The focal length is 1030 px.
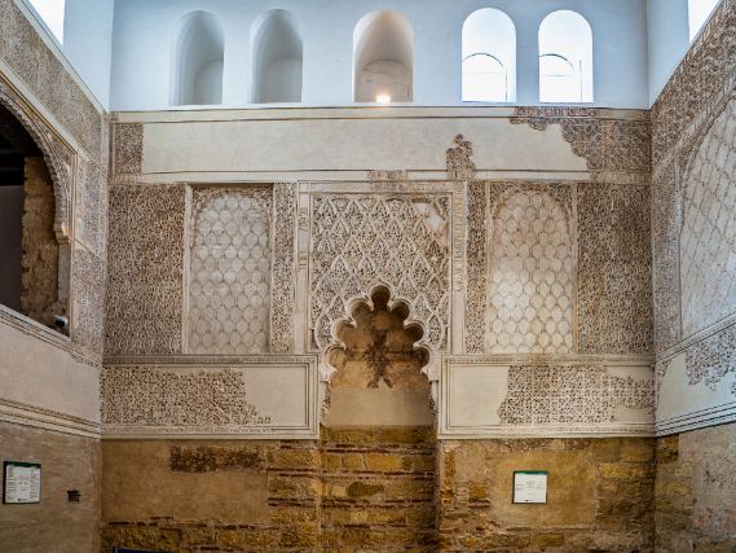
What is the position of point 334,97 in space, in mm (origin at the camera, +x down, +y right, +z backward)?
(-1314, -248, -7616)

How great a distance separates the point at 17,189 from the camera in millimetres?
7630

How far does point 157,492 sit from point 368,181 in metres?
2.66

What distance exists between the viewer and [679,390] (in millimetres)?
6621

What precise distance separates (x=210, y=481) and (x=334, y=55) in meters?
3.21

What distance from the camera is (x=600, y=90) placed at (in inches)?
298

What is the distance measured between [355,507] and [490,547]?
42.8 inches

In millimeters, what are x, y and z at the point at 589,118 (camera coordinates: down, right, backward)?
(-1147, 1608, -7529)

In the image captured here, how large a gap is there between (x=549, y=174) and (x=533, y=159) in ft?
0.50

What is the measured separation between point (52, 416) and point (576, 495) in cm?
353

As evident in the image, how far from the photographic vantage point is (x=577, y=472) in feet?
23.5

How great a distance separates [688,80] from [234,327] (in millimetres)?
3483

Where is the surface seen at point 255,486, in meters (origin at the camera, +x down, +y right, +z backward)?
(1.46, -0.78, -7.19)

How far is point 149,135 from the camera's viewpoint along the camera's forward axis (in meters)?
7.62

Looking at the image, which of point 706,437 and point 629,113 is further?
point 629,113

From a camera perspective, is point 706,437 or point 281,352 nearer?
point 706,437

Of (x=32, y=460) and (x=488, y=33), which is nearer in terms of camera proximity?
(x=32, y=460)

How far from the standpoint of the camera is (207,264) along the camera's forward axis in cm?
748

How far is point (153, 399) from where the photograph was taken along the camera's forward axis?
7.29m

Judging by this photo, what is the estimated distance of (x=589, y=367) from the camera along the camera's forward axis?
7.26 m

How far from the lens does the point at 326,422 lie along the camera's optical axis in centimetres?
768
